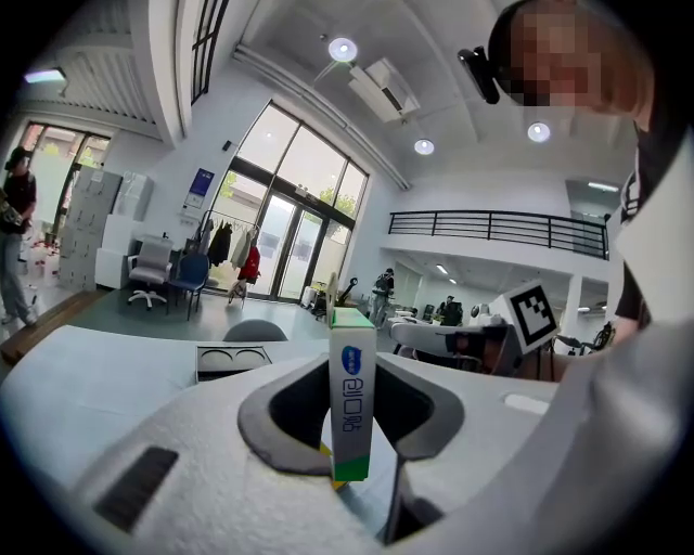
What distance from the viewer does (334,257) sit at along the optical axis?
479.1cm

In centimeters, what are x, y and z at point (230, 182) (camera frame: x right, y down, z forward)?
(-232.4, -183.5, 264.2)

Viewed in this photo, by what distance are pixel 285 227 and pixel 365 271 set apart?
279.9cm

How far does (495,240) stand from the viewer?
3314 mm

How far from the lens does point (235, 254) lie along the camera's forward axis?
8.438ft

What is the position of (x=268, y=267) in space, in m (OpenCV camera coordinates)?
(-1.812, -0.158, 3.604)

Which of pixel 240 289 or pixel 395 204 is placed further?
pixel 395 204

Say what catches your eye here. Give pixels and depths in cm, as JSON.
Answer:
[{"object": "lid", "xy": [232, 357], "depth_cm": 36.7}]

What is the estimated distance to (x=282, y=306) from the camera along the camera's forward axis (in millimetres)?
3753

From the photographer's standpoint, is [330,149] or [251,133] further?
[330,149]

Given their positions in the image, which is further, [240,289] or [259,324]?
[240,289]

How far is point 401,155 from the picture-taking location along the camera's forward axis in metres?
5.081

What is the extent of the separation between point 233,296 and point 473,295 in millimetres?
8034

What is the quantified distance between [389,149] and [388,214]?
230.3 cm

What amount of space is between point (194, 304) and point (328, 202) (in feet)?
12.673

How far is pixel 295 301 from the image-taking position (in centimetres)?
422.9

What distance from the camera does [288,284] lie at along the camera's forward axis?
13.268 feet

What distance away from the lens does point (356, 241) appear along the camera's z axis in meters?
4.840
